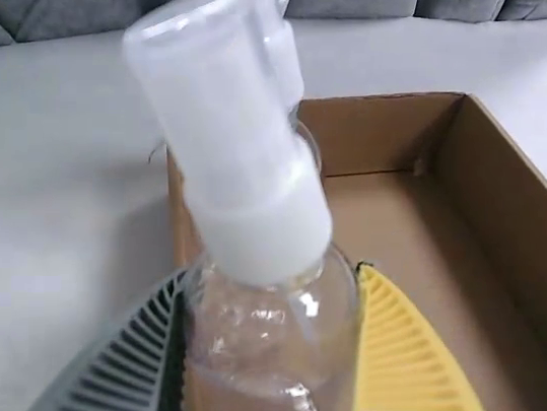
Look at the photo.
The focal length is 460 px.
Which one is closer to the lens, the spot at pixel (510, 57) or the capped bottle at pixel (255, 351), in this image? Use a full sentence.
Of the spot at pixel (510, 57) and the capped bottle at pixel (255, 351), the camera is closer to the capped bottle at pixel (255, 351).
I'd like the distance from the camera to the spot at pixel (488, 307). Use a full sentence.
The camera sees the spot at pixel (488, 307) at a depth of 0.224 metres.
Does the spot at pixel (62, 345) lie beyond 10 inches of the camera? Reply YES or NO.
NO
